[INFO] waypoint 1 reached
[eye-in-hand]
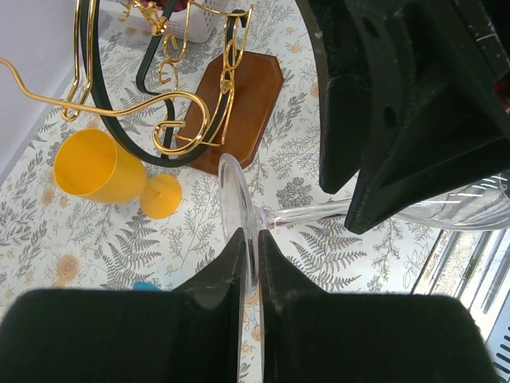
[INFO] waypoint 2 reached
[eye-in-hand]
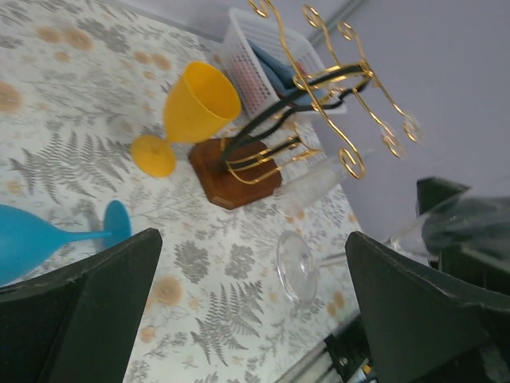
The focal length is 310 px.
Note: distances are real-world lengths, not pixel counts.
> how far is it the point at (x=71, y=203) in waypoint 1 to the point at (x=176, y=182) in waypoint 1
20.3cm
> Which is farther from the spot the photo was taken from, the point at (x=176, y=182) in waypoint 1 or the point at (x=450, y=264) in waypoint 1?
the point at (x=176, y=182) in waypoint 1
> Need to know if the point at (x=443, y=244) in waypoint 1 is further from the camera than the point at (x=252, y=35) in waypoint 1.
no
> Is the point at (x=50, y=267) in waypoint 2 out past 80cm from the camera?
no
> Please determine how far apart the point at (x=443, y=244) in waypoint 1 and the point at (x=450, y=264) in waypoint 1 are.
2.5cm
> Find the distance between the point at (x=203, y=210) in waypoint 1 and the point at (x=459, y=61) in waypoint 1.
42.1cm
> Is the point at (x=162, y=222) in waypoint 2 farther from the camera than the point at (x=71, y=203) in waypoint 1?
no
